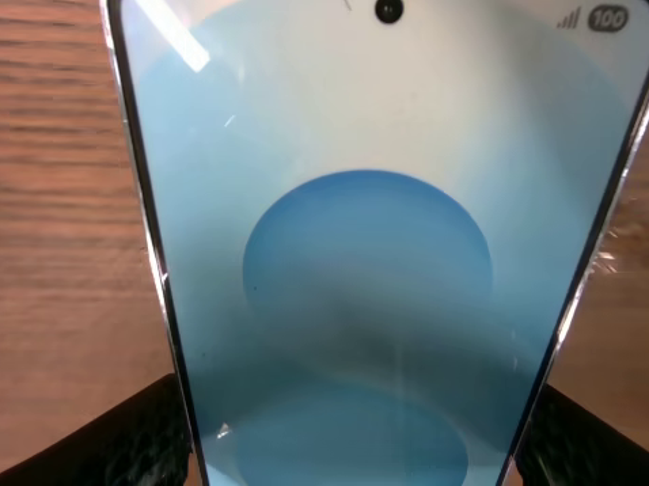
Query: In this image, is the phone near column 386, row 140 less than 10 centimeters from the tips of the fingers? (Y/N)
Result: Y
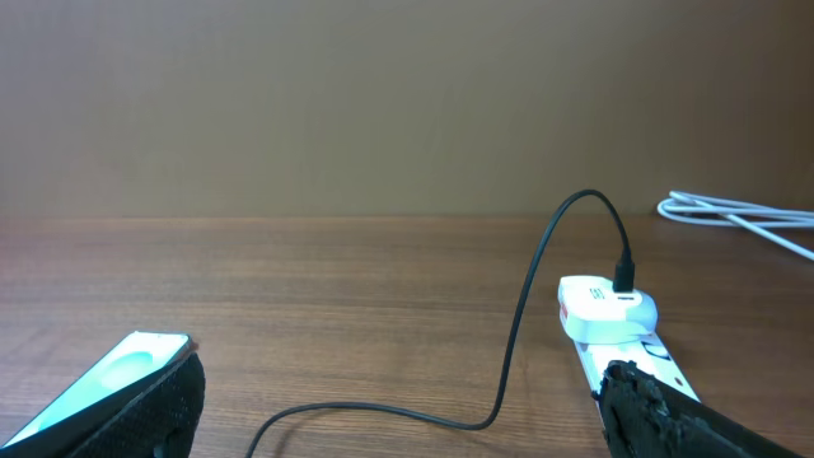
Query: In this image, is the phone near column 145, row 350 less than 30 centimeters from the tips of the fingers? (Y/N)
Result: N
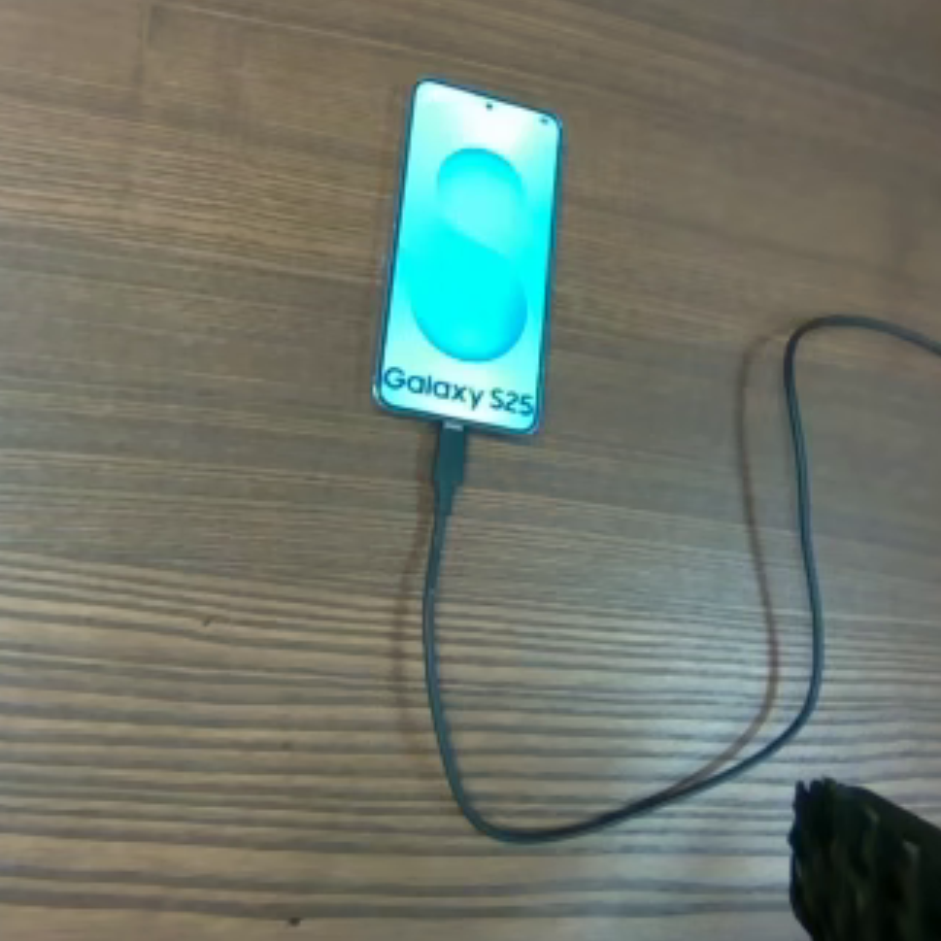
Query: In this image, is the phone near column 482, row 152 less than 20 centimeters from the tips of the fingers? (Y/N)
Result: N
